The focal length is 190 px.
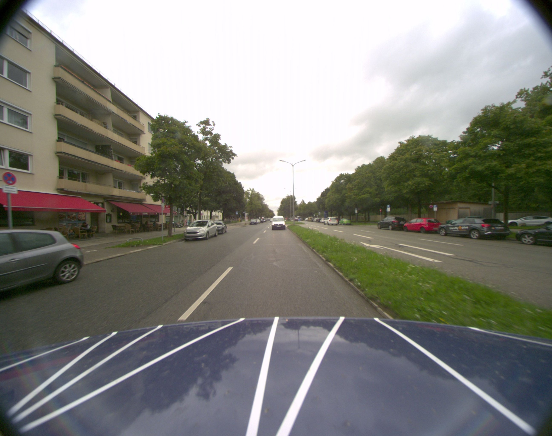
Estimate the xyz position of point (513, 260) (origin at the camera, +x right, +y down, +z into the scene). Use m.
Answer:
(8.85, 1.49, 7.26)

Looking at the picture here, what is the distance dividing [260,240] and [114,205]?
15.1 meters

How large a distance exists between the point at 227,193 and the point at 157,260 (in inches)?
1648

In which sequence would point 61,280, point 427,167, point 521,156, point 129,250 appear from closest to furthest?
1. point 61,280
2. point 129,250
3. point 521,156
4. point 427,167

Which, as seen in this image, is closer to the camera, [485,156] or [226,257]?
[226,257]

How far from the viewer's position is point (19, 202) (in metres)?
11.1

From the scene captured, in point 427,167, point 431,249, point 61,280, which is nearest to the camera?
point 61,280

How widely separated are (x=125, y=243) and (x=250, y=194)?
182 feet

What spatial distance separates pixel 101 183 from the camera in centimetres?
1892

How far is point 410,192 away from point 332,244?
17282mm

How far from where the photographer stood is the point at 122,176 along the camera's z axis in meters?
21.4

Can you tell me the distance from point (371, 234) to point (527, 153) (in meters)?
10.9

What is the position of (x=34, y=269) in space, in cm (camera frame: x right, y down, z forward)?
(-548, 112, 437)

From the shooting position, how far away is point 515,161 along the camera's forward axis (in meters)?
13.1

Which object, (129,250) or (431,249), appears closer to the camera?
(431,249)

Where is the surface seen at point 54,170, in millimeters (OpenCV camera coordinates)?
(-16265, -3593, 14160)

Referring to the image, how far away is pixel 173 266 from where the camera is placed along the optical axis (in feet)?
23.3

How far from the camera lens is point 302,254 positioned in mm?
8585

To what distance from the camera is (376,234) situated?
60.4ft

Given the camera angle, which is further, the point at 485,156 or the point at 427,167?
the point at 427,167

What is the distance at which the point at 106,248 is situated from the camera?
36.8 feet

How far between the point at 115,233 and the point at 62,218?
4793 millimetres

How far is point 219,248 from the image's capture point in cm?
1084
